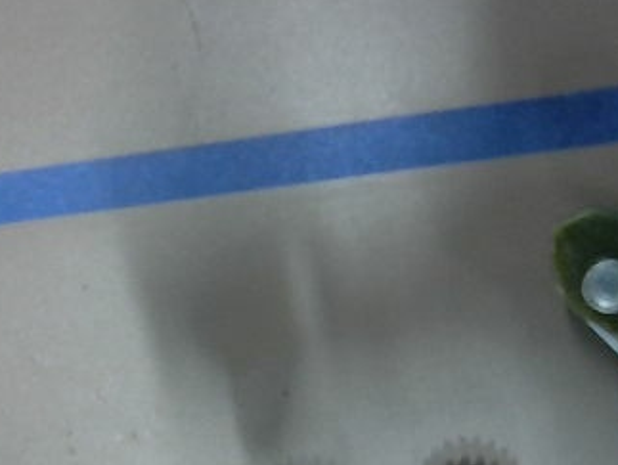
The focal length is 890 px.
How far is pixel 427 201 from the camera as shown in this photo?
16.6 cm

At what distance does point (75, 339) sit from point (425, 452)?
76 millimetres

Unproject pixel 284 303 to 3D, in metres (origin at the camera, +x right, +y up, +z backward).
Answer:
(-0.005, -0.014, -0.177)

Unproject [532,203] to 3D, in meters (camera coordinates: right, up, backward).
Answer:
(0.041, 0.005, -0.163)

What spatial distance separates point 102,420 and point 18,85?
0.07 meters

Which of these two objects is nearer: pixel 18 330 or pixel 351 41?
pixel 351 41

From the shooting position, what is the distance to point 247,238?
17.4 centimetres

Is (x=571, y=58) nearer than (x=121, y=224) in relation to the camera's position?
Yes

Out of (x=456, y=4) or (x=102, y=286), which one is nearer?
(x=456, y=4)

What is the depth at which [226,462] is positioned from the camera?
7.44 inches

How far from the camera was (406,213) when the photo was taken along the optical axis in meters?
0.17

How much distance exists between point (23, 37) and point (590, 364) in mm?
124

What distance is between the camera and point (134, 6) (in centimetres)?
16.6

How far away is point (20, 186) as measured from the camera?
0.18 m

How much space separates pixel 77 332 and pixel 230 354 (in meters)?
0.03

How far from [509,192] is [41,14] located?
0.09 meters

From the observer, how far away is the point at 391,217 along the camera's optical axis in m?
0.17

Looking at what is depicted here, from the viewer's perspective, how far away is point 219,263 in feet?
0.58

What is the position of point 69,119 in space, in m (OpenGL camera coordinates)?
(-0.045, 0.021, -0.174)

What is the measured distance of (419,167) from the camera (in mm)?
164
